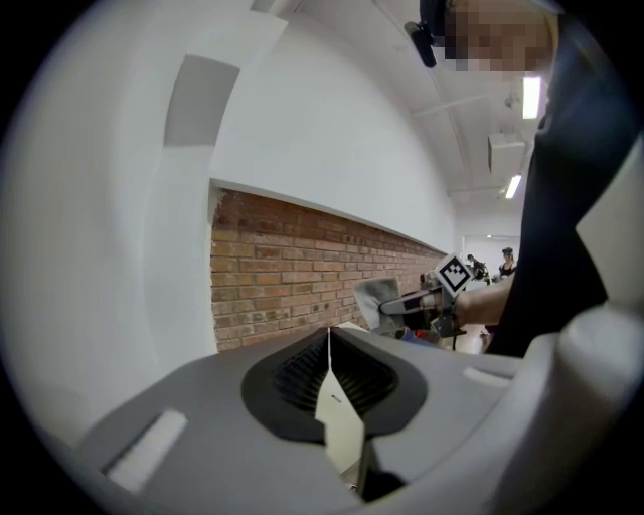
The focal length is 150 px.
(1) Estimate the camera's range to the surface at (262, 259).
[1] 0.178 m
[2] 0.332 m
[3] 0.622 m
[4] 1.165 m
Solution: 3
(2) The surface at (214, 268) further away than the surface at (394, 317)?
[1] No
[2] Yes
Solution: 2
(3) How far is the surface at (363, 196) from me, looking through this camera?
[1] 0.520 m
[2] 0.787 m
Solution: 2
